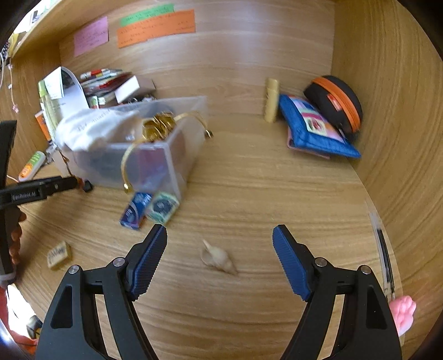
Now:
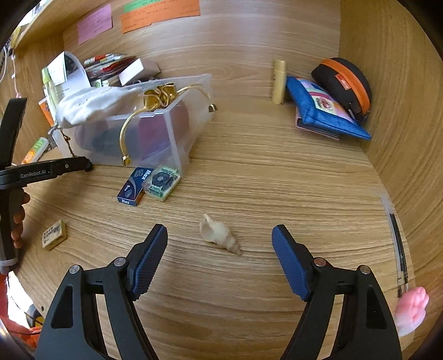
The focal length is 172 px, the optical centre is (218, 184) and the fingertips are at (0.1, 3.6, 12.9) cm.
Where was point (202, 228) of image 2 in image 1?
[202, 252]
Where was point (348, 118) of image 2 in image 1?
[339, 138]
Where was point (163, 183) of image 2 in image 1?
[163, 210]
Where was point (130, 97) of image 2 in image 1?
[129, 122]
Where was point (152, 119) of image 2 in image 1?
[152, 151]
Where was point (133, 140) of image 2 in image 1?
[133, 166]
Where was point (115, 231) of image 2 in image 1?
[120, 255]
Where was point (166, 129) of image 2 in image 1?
[165, 160]
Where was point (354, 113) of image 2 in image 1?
[345, 133]
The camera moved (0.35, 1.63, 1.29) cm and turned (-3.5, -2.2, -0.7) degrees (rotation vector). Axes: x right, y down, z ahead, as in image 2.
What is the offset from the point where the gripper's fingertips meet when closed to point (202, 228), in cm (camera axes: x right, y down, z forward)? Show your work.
Match in image 1: (202, 252)
Lens distortion: too large to triangulate
Estimated depth ≈ 13.4 cm
Right of the camera = (x − centre x) × depth ÷ focal length = (202 − 218) × 13.4 ÷ 172 = -1.2 cm
Down from the camera = (y − centre y) × depth ÷ focal length = (228 − 184) × 13.4 ÷ 172 = 3.4 cm
From the fingertips = (right, down, depth) − fingertips = (-1.2, 3.4, 13.4) − (0.1, 3.6, 12.9) = (-1.3, -0.2, 0.5) cm
If I closed now, would that point be between the fingertips? yes
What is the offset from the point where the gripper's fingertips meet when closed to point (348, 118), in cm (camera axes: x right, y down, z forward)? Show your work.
Match in image 1: (339, 138)
Lens distortion: too large to triangulate
Estimated depth ≈ 18.9 cm
Right of the camera ≈ 19.7 cm
Down from the camera ≈ -10.0 cm
From the fingertips = (right, down, depth) − fingertips = (19.7, -10.0, 18.9) − (0.1, 3.6, 12.9) = (19.6, -13.6, 6.0) cm
If I closed now, would that point be between the fingertips? no
